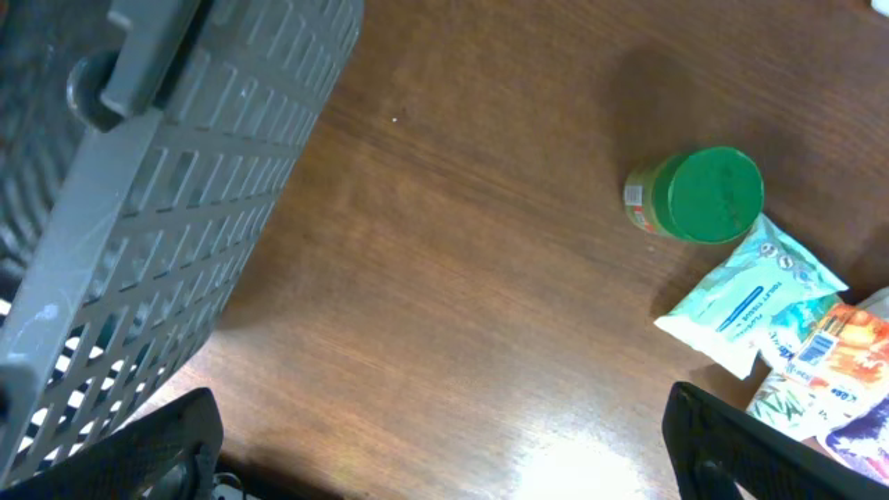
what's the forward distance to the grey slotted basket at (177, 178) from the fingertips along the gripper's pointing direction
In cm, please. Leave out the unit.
9.9
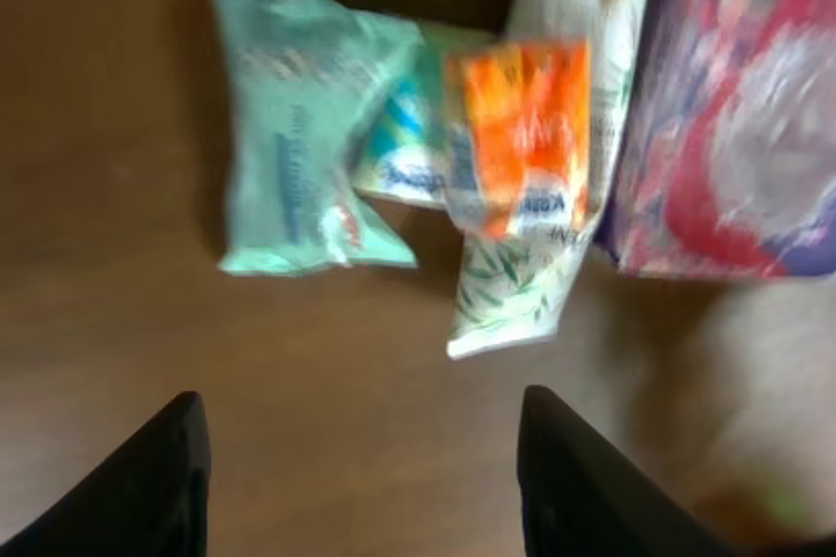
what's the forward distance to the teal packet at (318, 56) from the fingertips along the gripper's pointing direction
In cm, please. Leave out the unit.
17.2
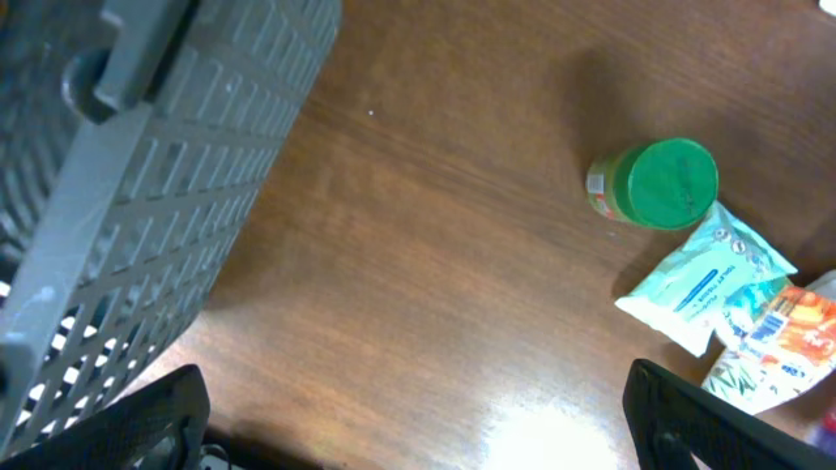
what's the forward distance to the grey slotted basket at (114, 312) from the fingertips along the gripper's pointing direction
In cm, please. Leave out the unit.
9.1
